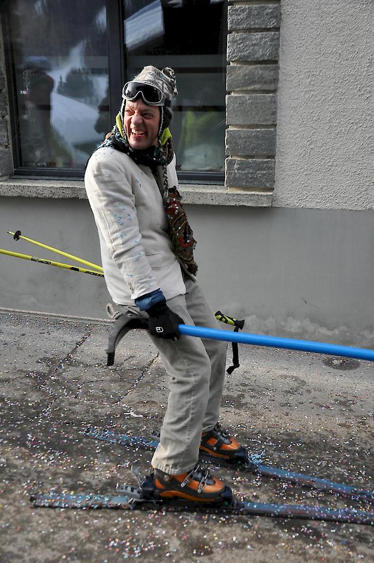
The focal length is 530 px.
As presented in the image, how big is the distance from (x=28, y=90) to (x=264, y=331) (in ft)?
10.4

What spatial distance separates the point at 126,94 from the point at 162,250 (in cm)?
75

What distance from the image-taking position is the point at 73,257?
12.3 feet

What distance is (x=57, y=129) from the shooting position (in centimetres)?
518

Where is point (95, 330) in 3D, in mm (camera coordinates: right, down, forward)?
(-845, 456, 4945)

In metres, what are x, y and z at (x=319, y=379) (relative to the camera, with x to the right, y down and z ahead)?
(1.02, 0.75, 4.11)

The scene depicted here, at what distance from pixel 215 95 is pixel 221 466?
10.3 feet

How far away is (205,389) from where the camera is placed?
103 inches

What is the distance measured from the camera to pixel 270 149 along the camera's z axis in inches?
167

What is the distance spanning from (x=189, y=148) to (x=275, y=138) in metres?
0.94

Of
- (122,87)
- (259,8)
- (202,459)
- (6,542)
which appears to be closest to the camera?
(6,542)

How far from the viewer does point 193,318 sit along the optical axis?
9.30 ft

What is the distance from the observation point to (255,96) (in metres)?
4.16

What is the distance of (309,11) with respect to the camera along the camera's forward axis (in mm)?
3980

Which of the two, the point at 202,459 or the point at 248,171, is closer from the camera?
the point at 202,459

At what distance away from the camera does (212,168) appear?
4820mm

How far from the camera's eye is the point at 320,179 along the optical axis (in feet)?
14.0

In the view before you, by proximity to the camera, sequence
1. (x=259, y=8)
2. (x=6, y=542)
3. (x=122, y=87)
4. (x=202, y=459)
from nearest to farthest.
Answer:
(x=6, y=542), (x=202, y=459), (x=259, y=8), (x=122, y=87)

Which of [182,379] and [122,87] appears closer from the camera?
[182,379]

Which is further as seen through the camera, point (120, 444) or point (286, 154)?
point (286, 154)

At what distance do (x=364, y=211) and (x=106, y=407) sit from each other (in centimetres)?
249

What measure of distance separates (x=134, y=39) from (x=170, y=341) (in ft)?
10.7

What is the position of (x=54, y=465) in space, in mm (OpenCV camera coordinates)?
(-742, 1033, 2998)
